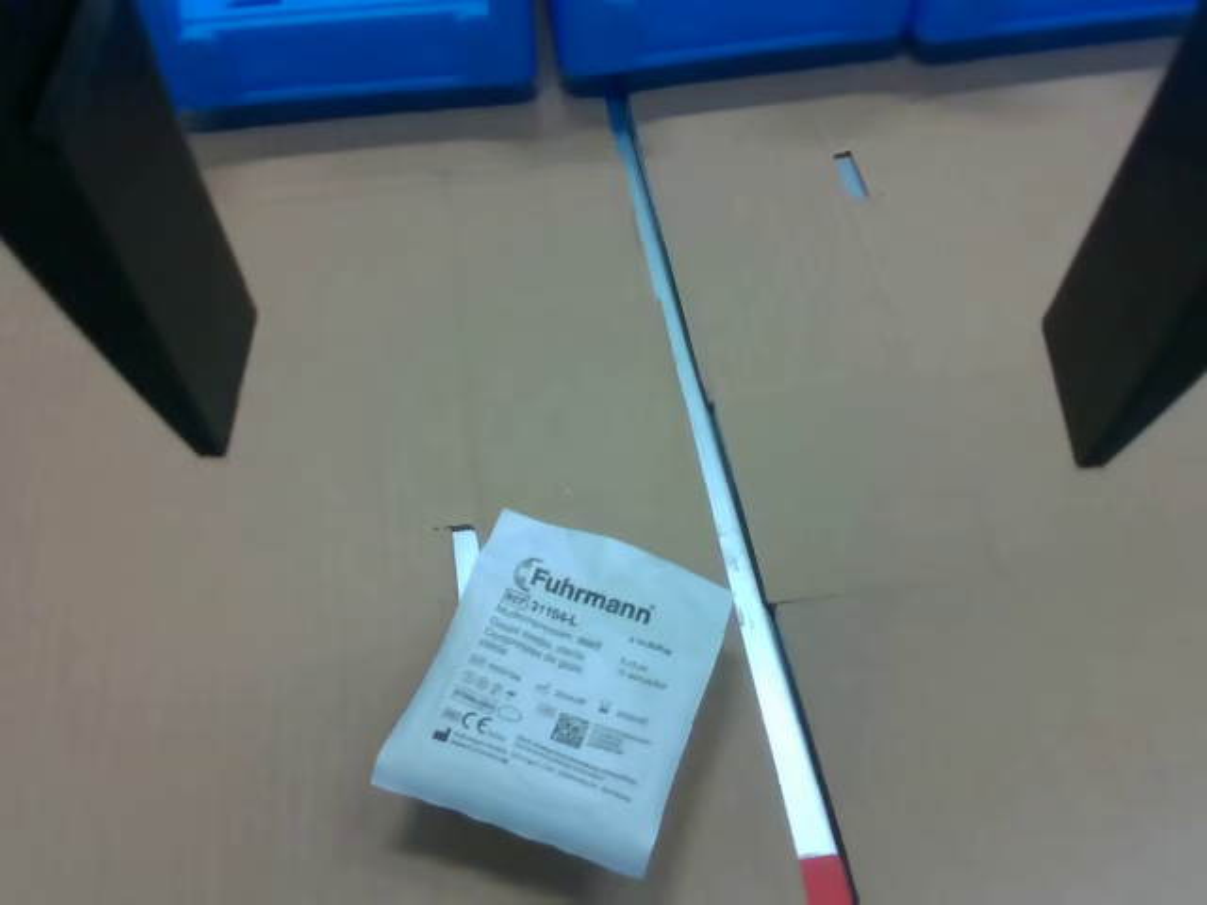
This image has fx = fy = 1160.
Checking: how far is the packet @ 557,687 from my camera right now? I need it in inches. 12.3
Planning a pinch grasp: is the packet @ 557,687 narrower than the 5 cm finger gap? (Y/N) N.
